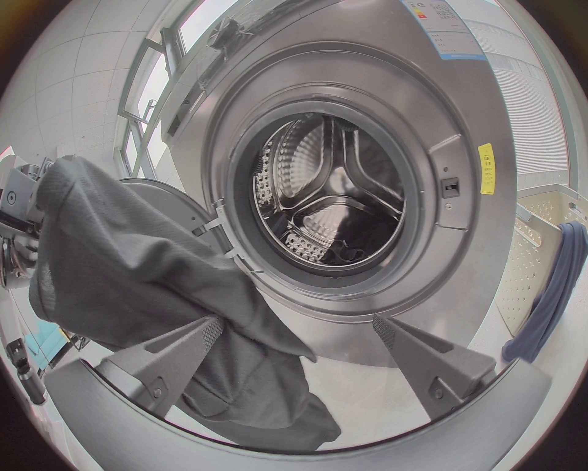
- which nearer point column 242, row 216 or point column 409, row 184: point column 409, row 184
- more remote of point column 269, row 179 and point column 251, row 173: point column 269, row 179
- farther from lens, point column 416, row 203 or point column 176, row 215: point column 176, row 215
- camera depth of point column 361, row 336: 29.4 centimetres
